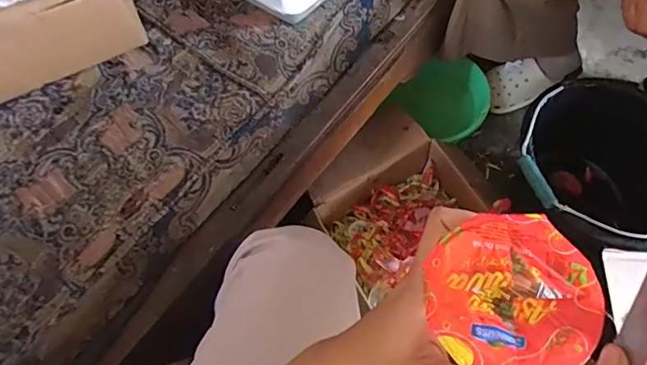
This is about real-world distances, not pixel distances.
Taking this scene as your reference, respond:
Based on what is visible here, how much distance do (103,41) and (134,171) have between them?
0.661 ft

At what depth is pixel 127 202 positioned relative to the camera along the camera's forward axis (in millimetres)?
582

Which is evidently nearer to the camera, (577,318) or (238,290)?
(577,318)

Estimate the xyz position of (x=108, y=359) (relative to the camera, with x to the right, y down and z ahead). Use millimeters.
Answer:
(-229, 189, 564)

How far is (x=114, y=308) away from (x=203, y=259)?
10.4cm

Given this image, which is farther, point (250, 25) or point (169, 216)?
point (250, 25)

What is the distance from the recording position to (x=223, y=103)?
626 mm

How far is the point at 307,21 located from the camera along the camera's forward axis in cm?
67.0

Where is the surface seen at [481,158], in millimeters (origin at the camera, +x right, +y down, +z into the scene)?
(316, -48, 906)

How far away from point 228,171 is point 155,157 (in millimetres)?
86

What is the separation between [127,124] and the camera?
2.056 ft

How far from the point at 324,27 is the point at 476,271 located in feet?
1.714

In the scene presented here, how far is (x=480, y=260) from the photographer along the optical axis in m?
0.208

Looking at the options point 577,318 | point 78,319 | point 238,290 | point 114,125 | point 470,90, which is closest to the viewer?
point 577,318

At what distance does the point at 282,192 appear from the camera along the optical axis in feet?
2.127

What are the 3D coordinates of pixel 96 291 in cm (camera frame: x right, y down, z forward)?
(-24.3, 11.5, 56.0)

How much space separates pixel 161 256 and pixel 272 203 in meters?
0.144

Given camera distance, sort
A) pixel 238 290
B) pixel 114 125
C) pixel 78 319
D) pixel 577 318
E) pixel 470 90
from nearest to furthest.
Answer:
pixel 577 318 < pixel 238 290 < pixel 78 319 < pixel 114 125 < pixel 470 90

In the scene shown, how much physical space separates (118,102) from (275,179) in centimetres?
22.8

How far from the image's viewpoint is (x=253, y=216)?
2.046 ft

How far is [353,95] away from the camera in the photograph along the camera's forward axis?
67.5 cm

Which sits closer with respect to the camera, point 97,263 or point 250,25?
point 97,263

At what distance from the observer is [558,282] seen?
19.8 cm
